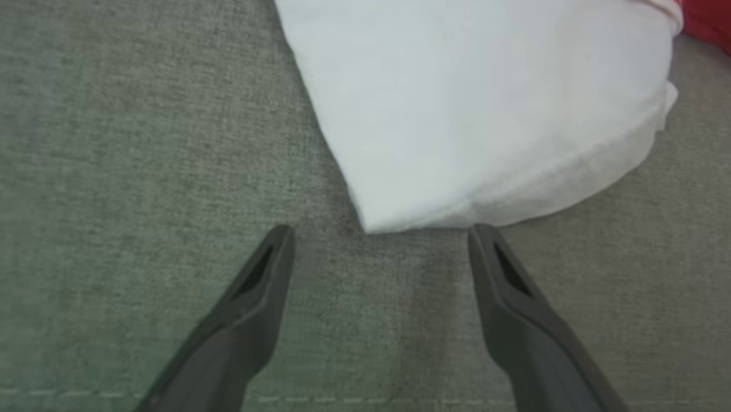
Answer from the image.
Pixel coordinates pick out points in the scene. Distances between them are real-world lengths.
Distance (the spot at (353,181), the spot at (9,100))	73 mm
camera depth of the spot at (317,25)	109 mm
farther from lens, the white sleeve at pixel (484,64) or the spot at (9,100)	the white sleeve at pixel (484,64)
the spot at (653,380) depth (from camera)	124 mm
the spot at (520,369) compared to the spot at (353,181), nearer	the spot at (520,369)
sensor-to-spot at (509,290) distance	82 mm
